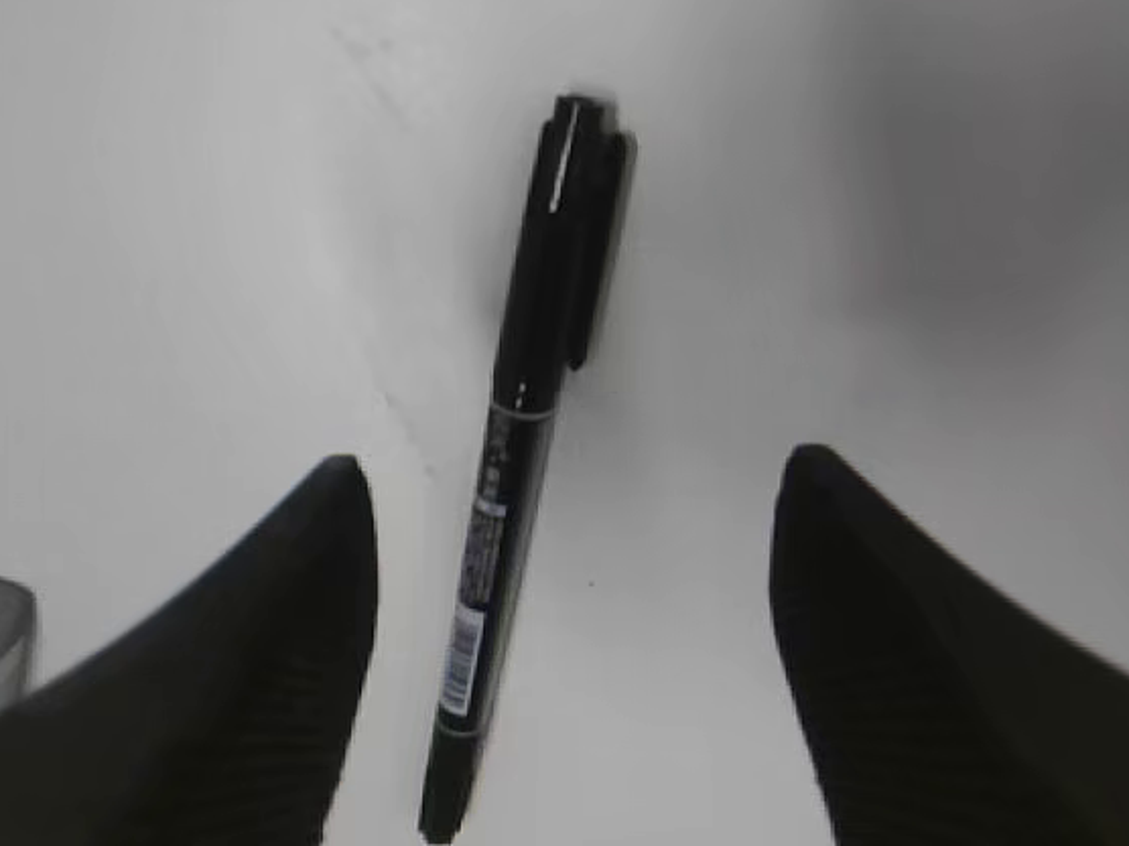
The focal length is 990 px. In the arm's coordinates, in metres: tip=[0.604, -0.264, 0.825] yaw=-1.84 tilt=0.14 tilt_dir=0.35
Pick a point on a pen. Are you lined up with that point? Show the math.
Pen: at (567, 232)
Spot straight below the gripper: (594, 390)
Gap right in the image ≈ -0.004 m
Gap up in the image ≈ 0.029 m
Image right, in the arm's axes = (cos(yaw), sin(yaw)) = (cos(-1.84), sin(-1.84)) = (-0.266, -0.964)
Image up, in the arm's axes = (-sin(yaw), cos(yaw)) = (0.964, -0.266)
Move = gap right · image right + gap up · image up = -0.004 · (-0.266, -0.964) + 0.029 · (0.964, -0.266) = (0.029, -0.004) m
New position = tip + move = (0.604, -0.264) + (0.029, -0.004) = (0.633, -0.268) m
Length of the move = √(0.029² + (-0.004)²) = 0.029 m
Lined up (within 0.02 m)? 0.029 ≥ 0.02, so no
